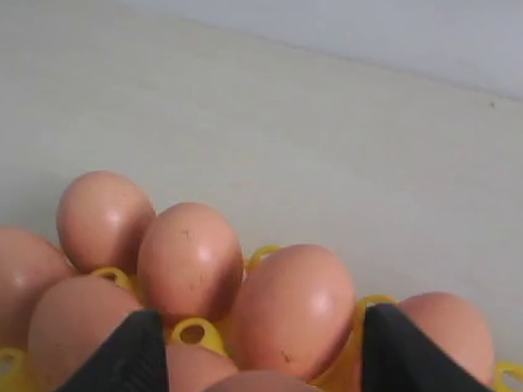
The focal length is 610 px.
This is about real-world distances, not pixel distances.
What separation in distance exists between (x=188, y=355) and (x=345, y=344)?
2.09 inches

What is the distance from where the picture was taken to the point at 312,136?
0.382 meters

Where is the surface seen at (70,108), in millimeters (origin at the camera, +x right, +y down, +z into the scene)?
(-137, -64, 437)

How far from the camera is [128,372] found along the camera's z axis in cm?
9.0

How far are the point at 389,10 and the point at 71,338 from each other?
30.0 cm

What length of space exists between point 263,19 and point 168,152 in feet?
0.503

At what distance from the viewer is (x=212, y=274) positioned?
0.758 ft

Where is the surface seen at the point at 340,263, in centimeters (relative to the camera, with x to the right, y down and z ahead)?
(2.8, 2.4, 22.0)

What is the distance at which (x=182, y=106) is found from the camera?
0.423m

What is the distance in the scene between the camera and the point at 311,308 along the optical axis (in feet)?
0.663

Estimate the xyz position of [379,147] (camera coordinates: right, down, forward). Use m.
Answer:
(0.071, -0.029, 0.366)

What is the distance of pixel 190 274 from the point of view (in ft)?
0.750

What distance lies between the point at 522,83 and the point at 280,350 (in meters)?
0.339

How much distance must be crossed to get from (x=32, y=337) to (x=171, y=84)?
0.269 meters

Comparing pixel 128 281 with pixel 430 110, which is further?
pixel 430 110

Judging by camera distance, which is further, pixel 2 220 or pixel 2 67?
pixel 2 67

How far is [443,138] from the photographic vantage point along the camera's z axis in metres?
0.366

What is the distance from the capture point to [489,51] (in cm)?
38.0

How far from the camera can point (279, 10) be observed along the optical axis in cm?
45.8

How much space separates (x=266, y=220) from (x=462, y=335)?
0.155 m

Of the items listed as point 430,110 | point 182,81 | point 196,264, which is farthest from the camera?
point 182,81

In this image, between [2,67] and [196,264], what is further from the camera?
[2,67]

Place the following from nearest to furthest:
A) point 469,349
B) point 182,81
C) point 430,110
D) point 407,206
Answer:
1. point 469,349
2. point 407,206
3. point 430,110
4. point 182,81
